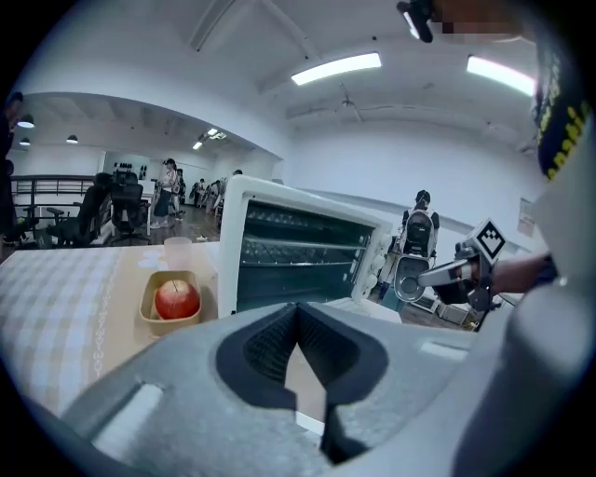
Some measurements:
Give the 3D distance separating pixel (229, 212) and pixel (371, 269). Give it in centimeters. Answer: 38.0cm or so.
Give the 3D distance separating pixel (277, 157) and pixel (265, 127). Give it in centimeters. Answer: 80.3cm or so.
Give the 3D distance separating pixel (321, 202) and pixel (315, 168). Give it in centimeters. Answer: 314.1cm or so.
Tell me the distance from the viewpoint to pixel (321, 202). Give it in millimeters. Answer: 231mm or so.
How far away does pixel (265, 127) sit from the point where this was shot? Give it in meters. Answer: About 2.620m from the camera.
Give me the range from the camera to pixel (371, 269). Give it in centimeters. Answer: Approximately 36.7cm.
